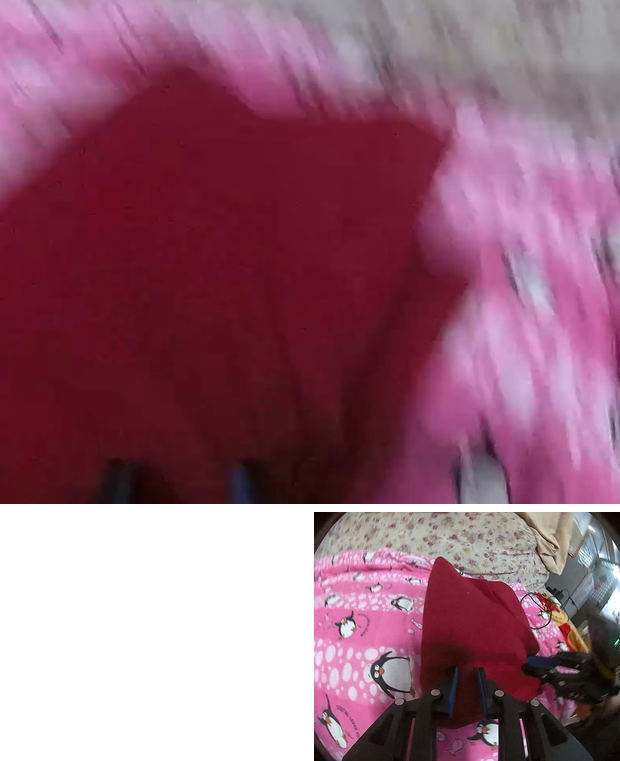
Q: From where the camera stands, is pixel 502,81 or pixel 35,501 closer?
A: pixel 35,501
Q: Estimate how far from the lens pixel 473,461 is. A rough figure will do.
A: 161 millimetres
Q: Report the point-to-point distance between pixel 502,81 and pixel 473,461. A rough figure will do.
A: 319 millimetres
